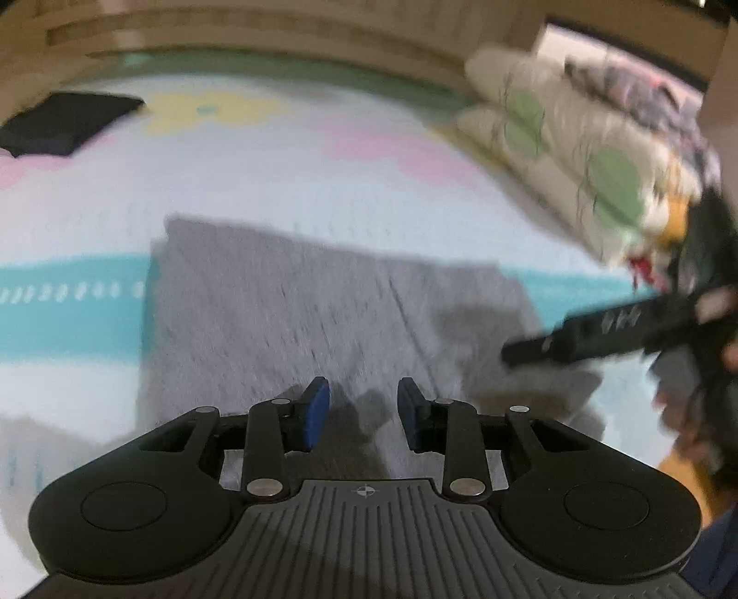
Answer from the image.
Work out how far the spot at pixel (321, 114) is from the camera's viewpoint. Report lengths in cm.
55.6
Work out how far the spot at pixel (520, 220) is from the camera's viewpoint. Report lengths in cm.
45.6
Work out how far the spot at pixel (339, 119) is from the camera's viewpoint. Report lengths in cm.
56.0
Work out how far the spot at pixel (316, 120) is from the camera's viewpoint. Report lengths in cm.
52.6
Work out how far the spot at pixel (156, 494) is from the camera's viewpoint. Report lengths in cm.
5.2
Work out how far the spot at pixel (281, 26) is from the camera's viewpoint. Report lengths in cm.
80.3
